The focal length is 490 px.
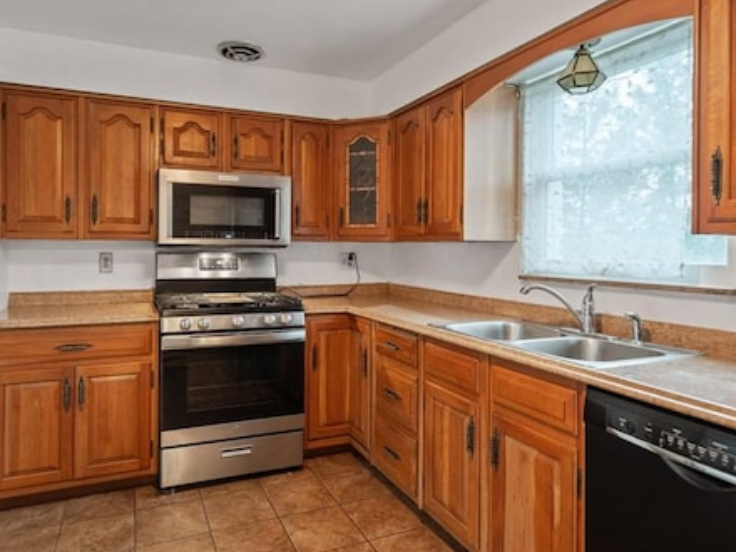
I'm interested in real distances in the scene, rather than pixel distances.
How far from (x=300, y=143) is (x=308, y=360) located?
1409mm

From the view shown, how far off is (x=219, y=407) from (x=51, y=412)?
818 millimetres

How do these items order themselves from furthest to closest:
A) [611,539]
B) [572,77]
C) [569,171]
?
[569,171], [572,77], [611,539]

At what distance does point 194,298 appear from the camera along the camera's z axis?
9.26 feet

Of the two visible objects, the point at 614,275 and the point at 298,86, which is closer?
the point at 614,275

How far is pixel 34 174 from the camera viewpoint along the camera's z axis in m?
2.49

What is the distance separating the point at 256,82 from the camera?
10.4 ft

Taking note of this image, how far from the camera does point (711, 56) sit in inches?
57.5

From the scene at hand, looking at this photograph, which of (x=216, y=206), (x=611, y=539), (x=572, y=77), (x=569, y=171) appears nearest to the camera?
(x=611, y=539)

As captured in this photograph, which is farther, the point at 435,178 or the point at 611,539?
the point at 435,178

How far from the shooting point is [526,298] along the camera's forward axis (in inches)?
101

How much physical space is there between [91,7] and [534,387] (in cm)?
267

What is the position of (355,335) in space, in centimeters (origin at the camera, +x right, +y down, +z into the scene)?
(-9, 35, 296)

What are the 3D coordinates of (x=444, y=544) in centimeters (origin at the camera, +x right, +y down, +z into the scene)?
(31, 113, 220)

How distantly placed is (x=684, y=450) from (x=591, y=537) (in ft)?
1.47

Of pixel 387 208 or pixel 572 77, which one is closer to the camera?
pixel 572 77

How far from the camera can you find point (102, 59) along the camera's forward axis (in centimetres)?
272

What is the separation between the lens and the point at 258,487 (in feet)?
8.66

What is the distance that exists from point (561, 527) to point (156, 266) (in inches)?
98.5

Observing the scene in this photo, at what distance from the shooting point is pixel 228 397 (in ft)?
8.76

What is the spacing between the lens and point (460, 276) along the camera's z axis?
303 cm

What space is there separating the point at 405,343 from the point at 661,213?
3.91 feet

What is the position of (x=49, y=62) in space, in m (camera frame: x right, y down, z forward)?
(-1.81, -1.21, 2.58)
